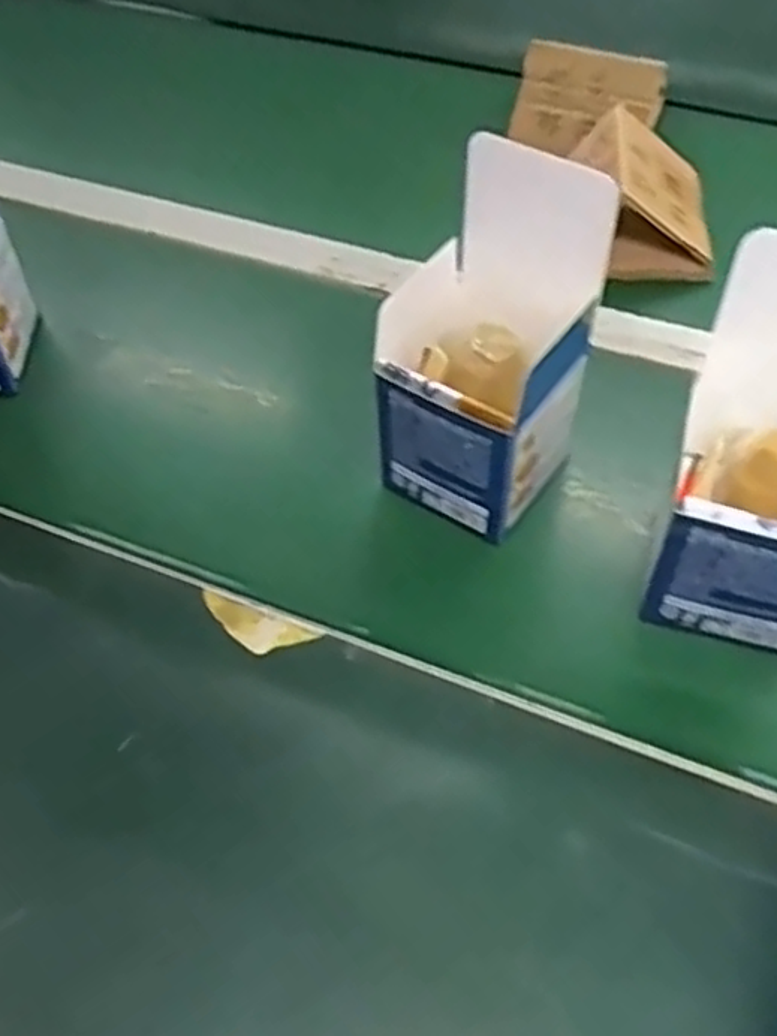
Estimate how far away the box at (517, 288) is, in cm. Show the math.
Opposite edges: (525, 144), (444, 514)
Actual size ~ 19.8 cm
Size in pixels = sqrt((525 - 444)**2 + (514 - 144)**2) = 379 px
Focal length ~ 960 px
Distance from the camera = focal length * actual size / size in pixels = 960 * 19.8 / 379 = 50.2 cm
